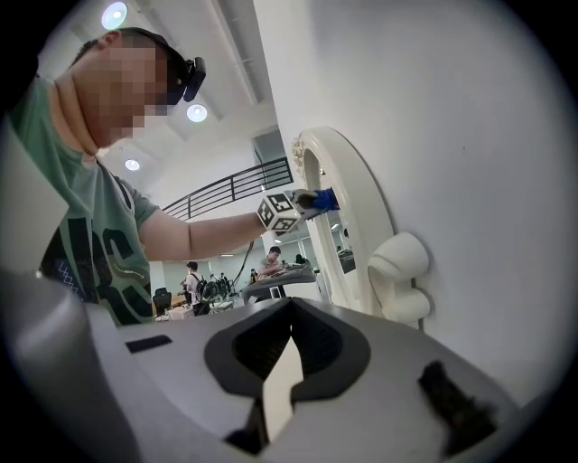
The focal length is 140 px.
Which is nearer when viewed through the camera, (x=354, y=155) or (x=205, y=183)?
(x=354, y=155)

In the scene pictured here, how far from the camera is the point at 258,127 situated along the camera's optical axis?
3.36m

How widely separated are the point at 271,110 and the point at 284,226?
4686 mm

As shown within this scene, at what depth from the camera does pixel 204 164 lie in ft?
11.50

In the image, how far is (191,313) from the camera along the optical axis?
2064 millimetres

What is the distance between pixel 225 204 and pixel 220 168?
1.19 m

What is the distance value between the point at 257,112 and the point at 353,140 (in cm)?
479.5

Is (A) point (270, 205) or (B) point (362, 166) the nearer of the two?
(B) point (362, 166)

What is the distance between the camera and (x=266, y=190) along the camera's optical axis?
3.09m

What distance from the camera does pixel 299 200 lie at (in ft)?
1.19

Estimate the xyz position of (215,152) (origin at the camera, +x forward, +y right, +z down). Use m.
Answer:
(3.474, -2.227, -2.334)

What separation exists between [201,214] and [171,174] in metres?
2.24

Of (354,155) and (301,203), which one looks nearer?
(354,155)

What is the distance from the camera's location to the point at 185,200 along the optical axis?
353.4 cm

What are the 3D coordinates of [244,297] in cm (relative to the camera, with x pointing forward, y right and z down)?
(109.0, -39.6, 58.0)

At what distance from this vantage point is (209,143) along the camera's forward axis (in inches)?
137.11

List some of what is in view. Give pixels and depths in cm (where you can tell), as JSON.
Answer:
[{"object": "mirror", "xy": [336, 212]}, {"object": "cloth", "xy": [323, 199], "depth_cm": 38.1}, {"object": "white rounded bracket", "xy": [400, 276]}]

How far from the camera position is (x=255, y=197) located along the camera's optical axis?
3.11 meters
